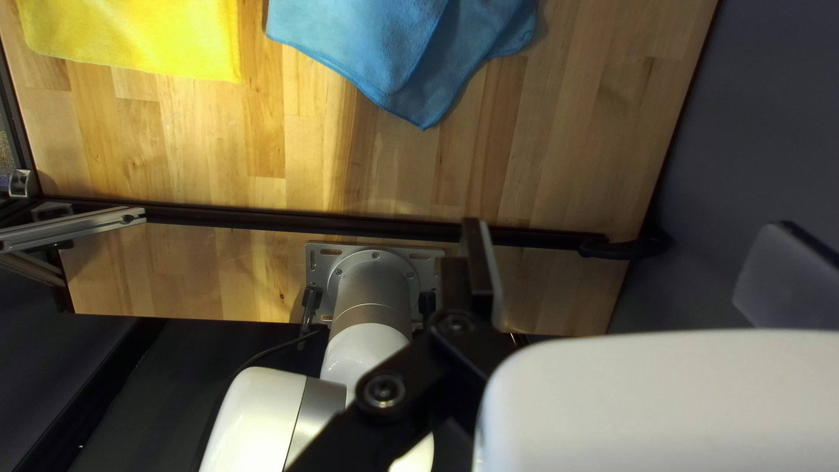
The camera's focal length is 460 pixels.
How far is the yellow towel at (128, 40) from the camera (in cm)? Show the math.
True span ≈ 21.2 cm
Edges: (26, 40), (237, 40)
Span in pixels = 237 − 26 = 211 px
Distance from the camera = focal length × true span / span in pixels = 460 × 21.2 / 211 = 46.2 cm
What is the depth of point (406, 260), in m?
0.622
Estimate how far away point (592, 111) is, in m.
0.564
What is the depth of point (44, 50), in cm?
48.2
